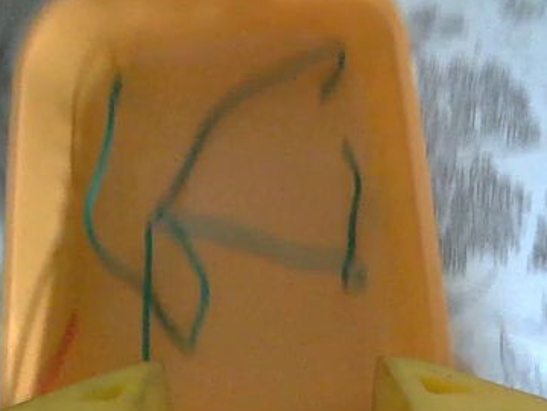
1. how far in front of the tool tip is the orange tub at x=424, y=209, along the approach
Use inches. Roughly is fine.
That'd be 5 inches.
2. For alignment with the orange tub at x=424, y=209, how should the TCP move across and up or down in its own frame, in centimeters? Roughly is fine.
Move the gripper 6 centimeters right and 4 centimeters down.
